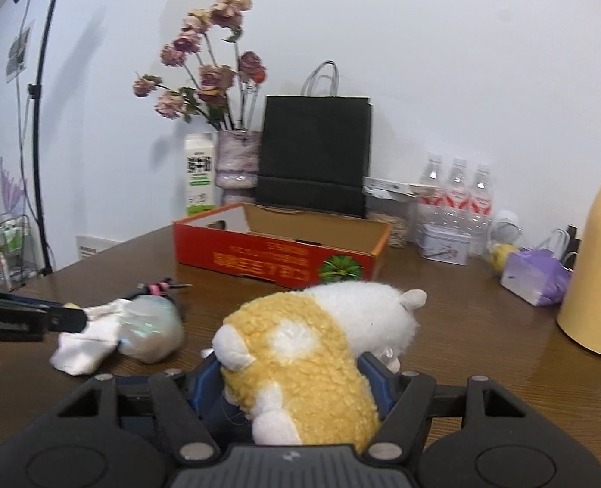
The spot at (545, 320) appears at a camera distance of 40 centimeters.
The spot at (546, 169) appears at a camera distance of 62 centimeters.
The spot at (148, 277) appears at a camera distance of 46 centimeters.
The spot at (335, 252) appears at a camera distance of 41 centimeters.
